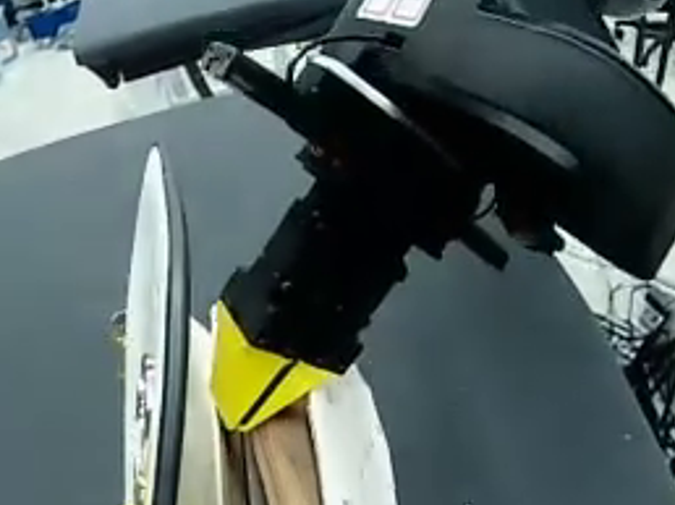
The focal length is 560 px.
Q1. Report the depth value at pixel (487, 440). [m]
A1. 0.336 metres

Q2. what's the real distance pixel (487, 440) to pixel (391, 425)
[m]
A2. 0.066 metres

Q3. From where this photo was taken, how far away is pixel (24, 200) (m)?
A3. 0.560 metres

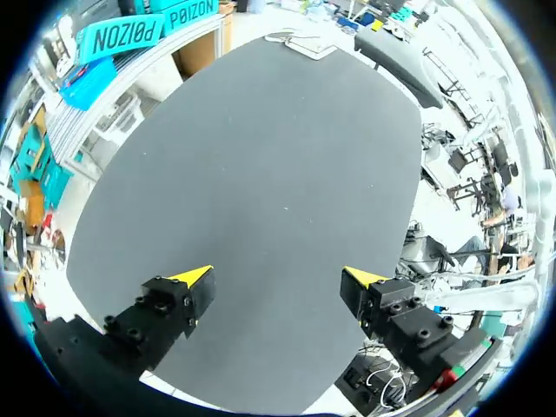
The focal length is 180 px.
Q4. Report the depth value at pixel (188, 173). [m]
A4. 0.316 metres

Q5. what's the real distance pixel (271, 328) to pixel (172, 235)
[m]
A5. 0.243 metres

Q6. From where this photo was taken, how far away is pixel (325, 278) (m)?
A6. 0.315 metres

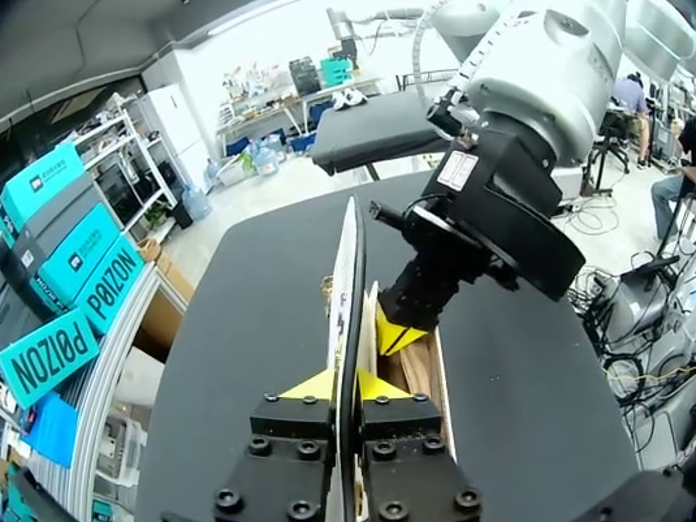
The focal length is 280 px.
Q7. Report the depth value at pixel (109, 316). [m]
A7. 0.610 metres

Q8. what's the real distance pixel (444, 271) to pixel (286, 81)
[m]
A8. 4.765 metres

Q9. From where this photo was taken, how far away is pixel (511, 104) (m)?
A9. 0.124 metres

